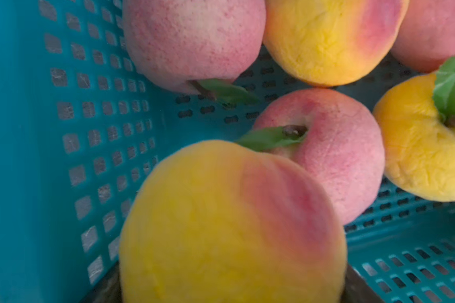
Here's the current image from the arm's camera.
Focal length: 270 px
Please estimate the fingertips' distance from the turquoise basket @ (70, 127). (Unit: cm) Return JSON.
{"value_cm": 7}
